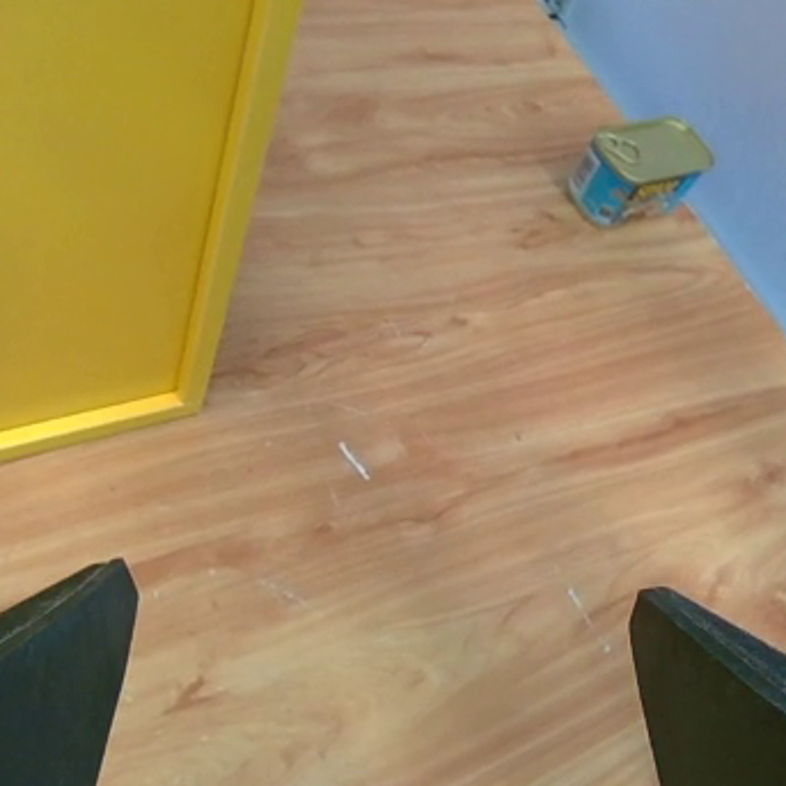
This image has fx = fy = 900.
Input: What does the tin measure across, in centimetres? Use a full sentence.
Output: The real-world width of the tin is close to 6.6 centimeters.
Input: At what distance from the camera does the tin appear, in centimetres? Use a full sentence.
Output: The tin lies at roughly 63.2 centimeters from the camera.
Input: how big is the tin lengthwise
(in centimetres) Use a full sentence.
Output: The physical length of the tin comes to roughly 11.3 centimeters.
